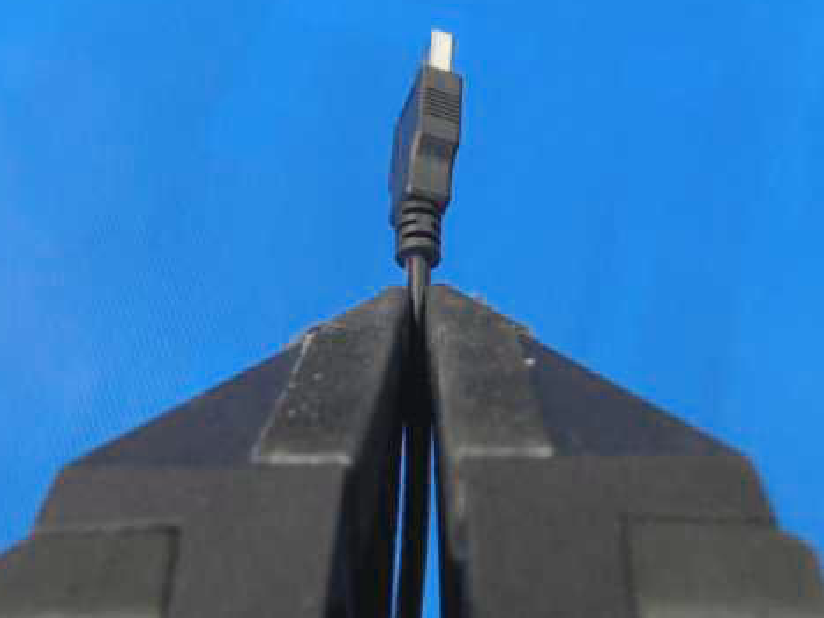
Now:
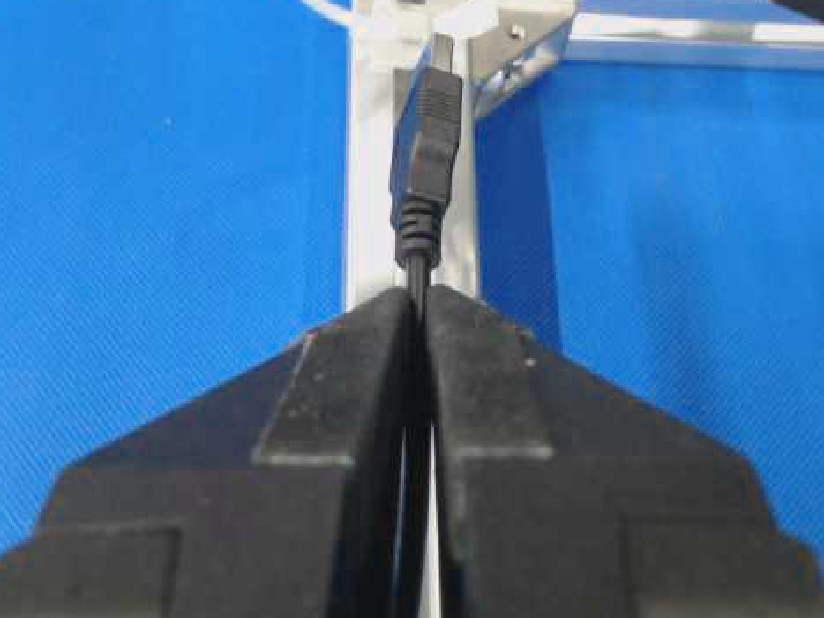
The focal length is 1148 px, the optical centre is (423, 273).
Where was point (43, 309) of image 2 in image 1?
[717, 407]
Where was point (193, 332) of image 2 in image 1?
out of view
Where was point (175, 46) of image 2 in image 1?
out of view
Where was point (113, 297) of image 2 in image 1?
[786, 413]
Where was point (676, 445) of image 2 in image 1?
on the gripper
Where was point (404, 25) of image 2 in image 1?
out of view
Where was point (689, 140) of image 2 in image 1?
out of view
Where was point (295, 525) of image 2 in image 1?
on the gripper
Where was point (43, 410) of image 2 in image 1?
hidden
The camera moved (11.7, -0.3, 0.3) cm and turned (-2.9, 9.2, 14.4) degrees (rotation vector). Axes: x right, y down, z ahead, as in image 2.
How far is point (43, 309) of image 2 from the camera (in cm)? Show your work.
Same point in image 1: (717, 407)
Lens distortion: small
Without the rotation = (717, 407) rotated by (2.9, -9.2, -14.4) degrees = (544, 294)
Disparity in x = 544 - 43 = 501 px
Pixels from centre = 544 - 423 = 121 px
Depth = (focal length * move right - pixels from centre * move ahead) / disparity = (1148 * 11.7 - 121 * 0.3) / 501 = (13431.6 - 36.3) / 501 = 13395.3 / 501 = 26.7 cm
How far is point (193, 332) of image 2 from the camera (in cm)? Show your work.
Same point in image 1: out of view, so can't triangulate
Depth ≈ 26.6 cm
